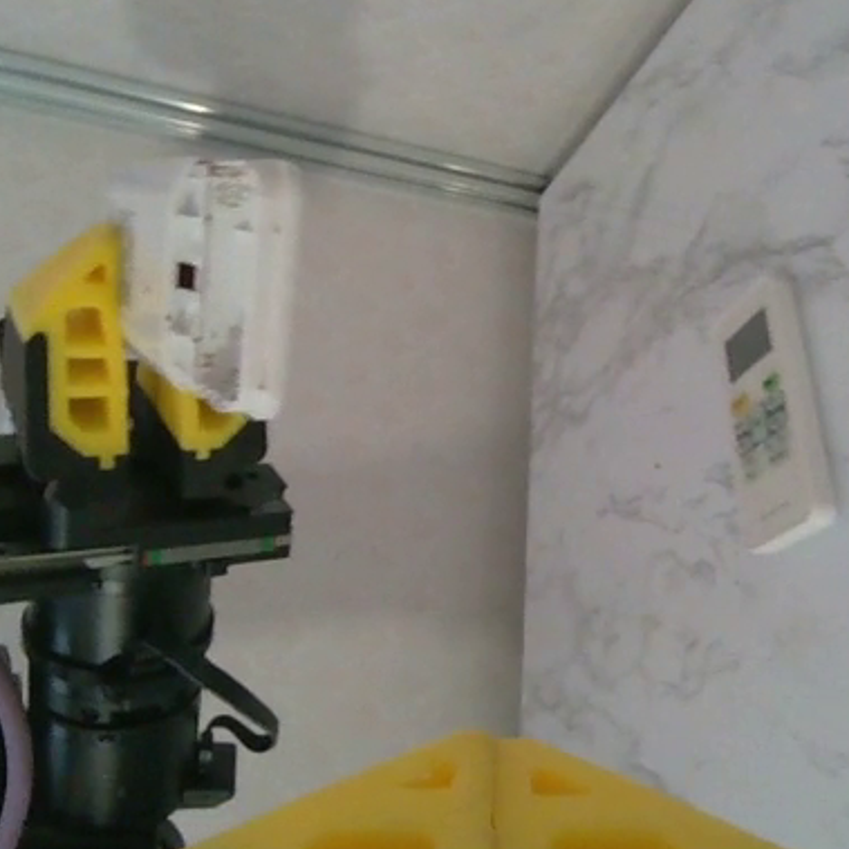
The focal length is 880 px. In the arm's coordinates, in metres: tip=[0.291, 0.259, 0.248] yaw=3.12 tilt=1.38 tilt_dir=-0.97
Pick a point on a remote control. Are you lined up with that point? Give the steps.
Remote control: at (771, 417)
Where the gripper would land if lowered vertically: right of the image
Error right in the image ≈ -0.210 m
Error up in the image ≈ 0.197 m
Image right, in the arm's axes = (cos(yaw), sin(yaw)) = (cos(3.12), sin(3.12)) = (-1.000, 0.022)
Image up, in the arm's axes = (-sin(yaw), cos(yaw)) = (-0.022, -1.000)
Move = error right × image right + error up × image up = -0.210 × (-1.000, 0.022) + 0.197 × (-0.022, -1.000) = (0.206, -0.202) m
Goal = tip + move = (0.291, 0.259) + (0.206, -0.202) = (0.497, 0.057) m
Length of the move = √(0.206² + (-0.202)²) = 0.289 m
Lined up (within 0.02 m)? 0.289 ≥ 0.02, so no
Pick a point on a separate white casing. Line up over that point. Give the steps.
Separate white casing: at (207, 281)
Where the gripper would land if lowered vertically: right of the image
Error right in the image ≈ -0.066 m
Error up in the image ≈ 0.107 m
Image right, in the arm's axes = (cos(yaw), sin(yaw)) = (cos(3.12), sin(3.12)) = (-1.000, 0.022)
Image up, in the arm's axes = (-sin(yaw), cos(yaw)) = (-0.022, -1.000)
Move = error right × image right + error up × image up = -0.066 × (-1.000, 0.022) + 0.107 × (-0.022, -1.000) = (0.064, -0.108) m
Goal = tip + move = (0.291, 0.259) + (0.064, -0.108) = (0.355, 0.151) m
Length of the move = √(0.064² + (-0.108)²) = 0.126 m
Lined up to begin with (within 0.02 m)? 0.126 ≥ 0.02, so no
